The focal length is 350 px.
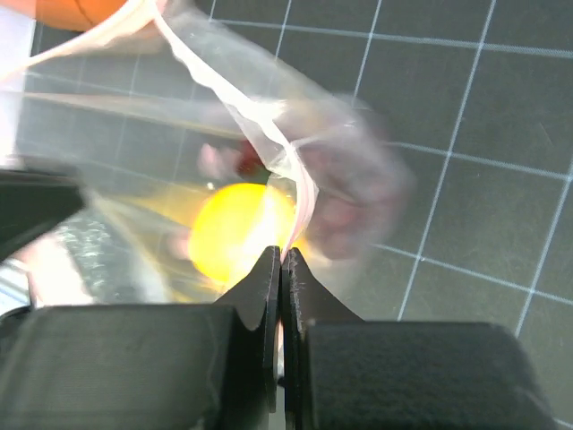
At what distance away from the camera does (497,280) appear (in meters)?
0.334

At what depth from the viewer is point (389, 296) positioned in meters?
0.368

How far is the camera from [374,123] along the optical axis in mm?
373

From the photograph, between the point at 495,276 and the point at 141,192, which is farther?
the point at 141,192

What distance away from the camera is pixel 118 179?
1.635 ft

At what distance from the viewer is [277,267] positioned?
4.66 inches

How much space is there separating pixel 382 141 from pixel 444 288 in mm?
163

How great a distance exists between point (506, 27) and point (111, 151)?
0.503m

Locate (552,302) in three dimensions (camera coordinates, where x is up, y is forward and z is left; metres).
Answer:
(-0.080, 0.318, -0.243)

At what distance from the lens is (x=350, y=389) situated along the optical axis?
0.033 meters

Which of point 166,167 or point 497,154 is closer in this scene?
point 497,154

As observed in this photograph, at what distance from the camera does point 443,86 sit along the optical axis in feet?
1.147

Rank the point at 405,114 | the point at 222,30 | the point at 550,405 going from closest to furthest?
the point at 550,405, the point at 405,114, the point at 222,30

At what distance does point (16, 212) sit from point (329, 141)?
0.317m

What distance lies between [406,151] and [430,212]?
67mm

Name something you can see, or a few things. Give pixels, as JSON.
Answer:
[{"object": "lemon", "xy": [237, 232]}]

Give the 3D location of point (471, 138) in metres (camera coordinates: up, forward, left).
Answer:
(0.075, 0.341, -0.180)

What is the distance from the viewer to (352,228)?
382mm
